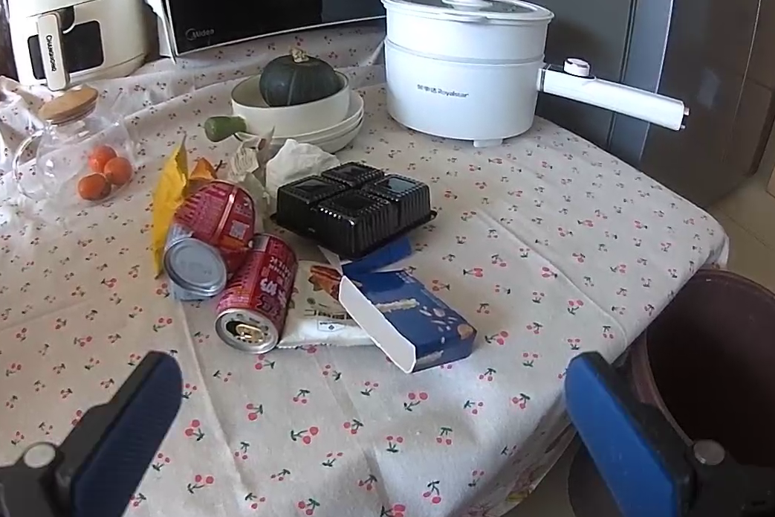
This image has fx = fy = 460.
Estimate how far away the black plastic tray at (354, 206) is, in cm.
40.5
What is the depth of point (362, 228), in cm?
35.7
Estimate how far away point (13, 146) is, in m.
0.531
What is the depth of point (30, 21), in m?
0.497
